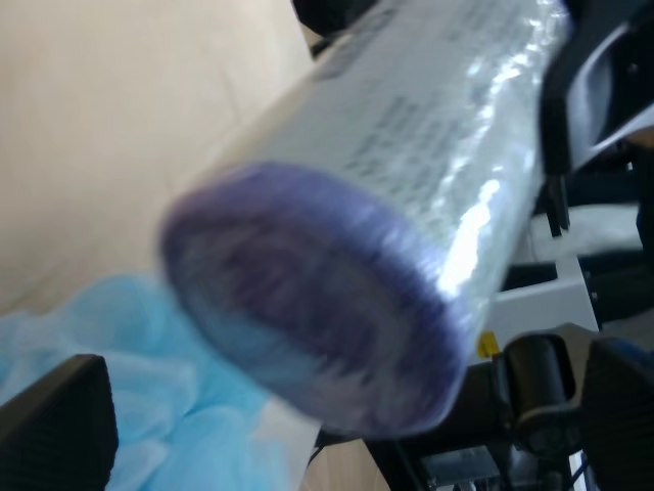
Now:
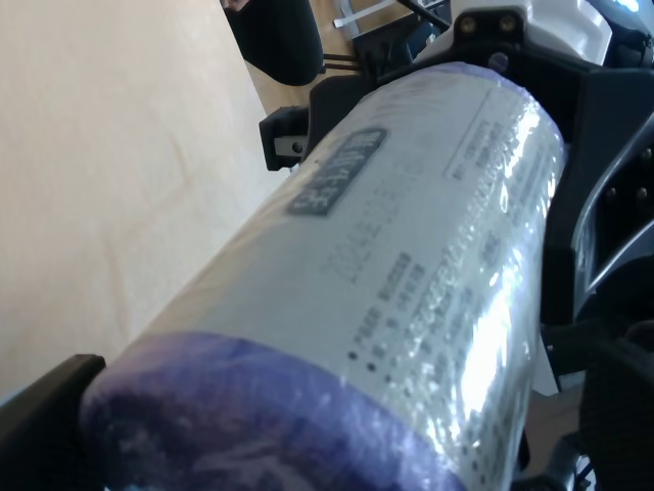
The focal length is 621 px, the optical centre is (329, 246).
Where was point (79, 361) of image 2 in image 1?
on the gripper
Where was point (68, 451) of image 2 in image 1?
on the gripper
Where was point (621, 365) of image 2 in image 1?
on the gripper
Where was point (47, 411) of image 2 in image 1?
on the gripper
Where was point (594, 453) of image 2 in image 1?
on the gripper
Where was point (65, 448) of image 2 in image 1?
on the gripper
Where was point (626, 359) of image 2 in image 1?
on the gripper
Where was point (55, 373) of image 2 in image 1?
on the gripper
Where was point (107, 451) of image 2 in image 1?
on the gripper
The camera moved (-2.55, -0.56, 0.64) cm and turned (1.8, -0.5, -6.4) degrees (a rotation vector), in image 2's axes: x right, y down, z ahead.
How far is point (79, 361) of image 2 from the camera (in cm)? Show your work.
Same point in image 1: it moves with the camera, so can't triangulate
Depth by eye ≈ 11.2 cm
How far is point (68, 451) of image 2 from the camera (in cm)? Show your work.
Same point in image 1: it moves with the camera, so can't triangulate
Depth by eye ≈ 9.8 cm
